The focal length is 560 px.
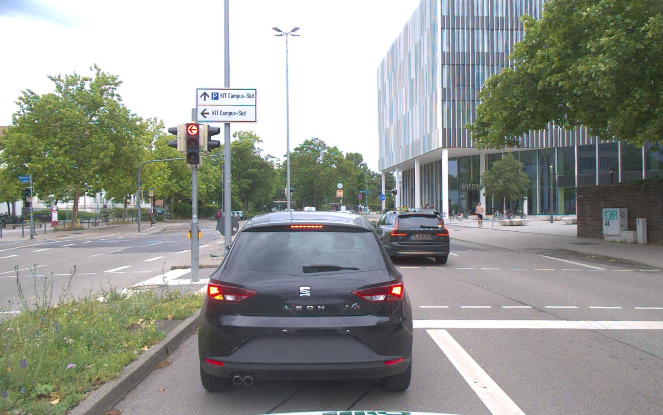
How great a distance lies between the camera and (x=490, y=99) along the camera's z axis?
22178 mm

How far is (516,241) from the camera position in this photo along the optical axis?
2607 centimetres

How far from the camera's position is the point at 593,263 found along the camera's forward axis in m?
16.4

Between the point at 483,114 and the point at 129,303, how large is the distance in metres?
20.1

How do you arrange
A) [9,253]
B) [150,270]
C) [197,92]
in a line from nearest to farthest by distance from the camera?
[150,270] < [197,92] < [9,253]

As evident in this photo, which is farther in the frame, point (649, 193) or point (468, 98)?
point (468, 98)

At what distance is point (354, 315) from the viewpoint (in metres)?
4.06

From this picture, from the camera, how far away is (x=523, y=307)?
867 cm

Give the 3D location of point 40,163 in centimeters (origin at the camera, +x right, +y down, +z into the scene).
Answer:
(-2127, -279, 4006)

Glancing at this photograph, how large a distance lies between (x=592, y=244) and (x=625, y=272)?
8.67 metres

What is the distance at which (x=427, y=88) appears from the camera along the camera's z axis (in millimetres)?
71589

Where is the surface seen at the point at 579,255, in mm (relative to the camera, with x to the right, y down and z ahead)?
(8450, 1699, 19401)

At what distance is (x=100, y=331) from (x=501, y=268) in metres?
11.1

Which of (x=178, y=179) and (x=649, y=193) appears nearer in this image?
(x=649, y=193)

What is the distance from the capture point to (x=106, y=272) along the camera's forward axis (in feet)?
48.7

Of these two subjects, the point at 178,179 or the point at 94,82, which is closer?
the point at 94,82

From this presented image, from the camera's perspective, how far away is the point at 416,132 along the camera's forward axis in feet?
255

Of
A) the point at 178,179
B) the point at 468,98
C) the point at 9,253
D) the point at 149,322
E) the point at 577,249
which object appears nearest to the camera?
the point at 149,322

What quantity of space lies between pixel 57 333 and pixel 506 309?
6.15m

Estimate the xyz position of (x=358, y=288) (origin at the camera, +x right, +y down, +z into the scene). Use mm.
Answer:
(161, 580, 4046)

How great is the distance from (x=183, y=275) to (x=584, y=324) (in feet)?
29.3

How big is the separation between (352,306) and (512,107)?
61.4 ft

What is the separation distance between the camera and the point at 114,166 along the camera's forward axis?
4546 centimetres
